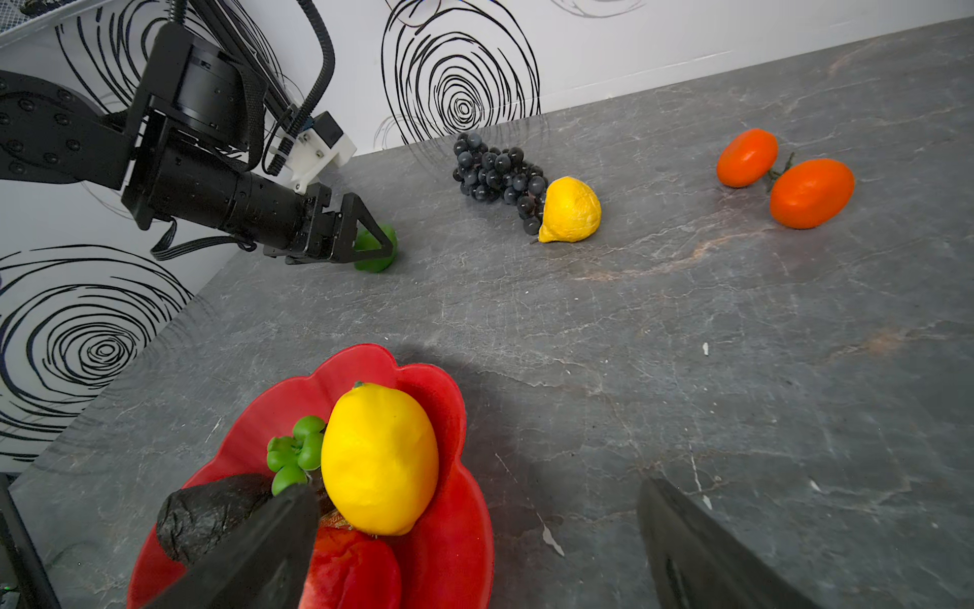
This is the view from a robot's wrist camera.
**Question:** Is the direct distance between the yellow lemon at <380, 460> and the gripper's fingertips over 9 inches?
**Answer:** Nope

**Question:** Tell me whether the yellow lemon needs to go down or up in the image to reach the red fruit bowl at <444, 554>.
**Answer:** Down

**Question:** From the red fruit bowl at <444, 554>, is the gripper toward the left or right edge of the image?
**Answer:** Right

